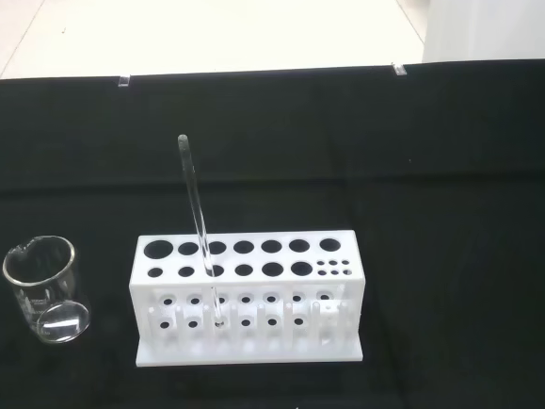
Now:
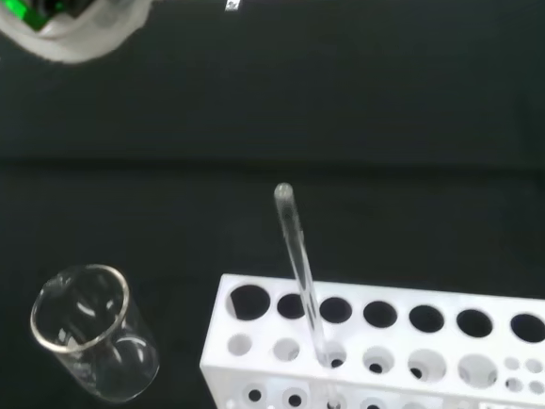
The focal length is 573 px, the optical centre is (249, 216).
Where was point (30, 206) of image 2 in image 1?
out of view
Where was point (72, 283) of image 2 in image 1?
[31, 247]
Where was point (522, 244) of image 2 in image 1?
[335, 222]
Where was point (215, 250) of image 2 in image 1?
[126, 242]
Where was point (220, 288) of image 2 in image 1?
[139, 243]
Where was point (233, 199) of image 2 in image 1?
[137, 210]
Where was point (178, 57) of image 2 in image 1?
[83, 119]
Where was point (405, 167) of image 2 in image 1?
[258, 183]
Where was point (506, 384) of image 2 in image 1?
[318, 272]
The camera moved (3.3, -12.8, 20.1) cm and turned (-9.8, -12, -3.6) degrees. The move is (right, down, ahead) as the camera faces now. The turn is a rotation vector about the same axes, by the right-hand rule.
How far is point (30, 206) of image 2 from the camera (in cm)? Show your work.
Match in image 1: out of view, so can't triangulate
Depth ≈ 59.7 cm
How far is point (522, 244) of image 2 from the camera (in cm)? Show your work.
Match in image 1: (335, 222)
Lens distortion: small
Without the rotation = (335, 222) rotated by (9.8, 12, 3.6) degrees = (468, 130)
Parallax in y = 130 - 244 = -114 px
Pixels from centre = 130 - 216 = -86 px
Depth = (focal length · move down - pixels from centre · move ahead) / parallax = (573 · (-12.8) - (-86) · 20.1) / (-114) = (-7334.4 - (-1728.6)) / (-114) = -5605.8 / (-114) = 49.2 cm
